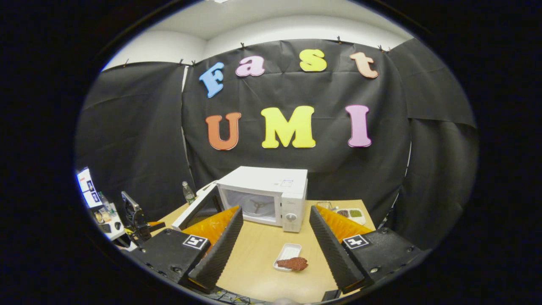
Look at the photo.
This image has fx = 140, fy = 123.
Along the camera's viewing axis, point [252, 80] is 86.3 centimetres out.
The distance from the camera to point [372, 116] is 69.5 centimetres.
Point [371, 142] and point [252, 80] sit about 98.0 centimetres from each other.
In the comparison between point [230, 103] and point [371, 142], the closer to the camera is point [371, 142].
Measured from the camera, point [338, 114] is 78.4 centimetres away.
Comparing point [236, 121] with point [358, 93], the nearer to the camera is point [358, 93].
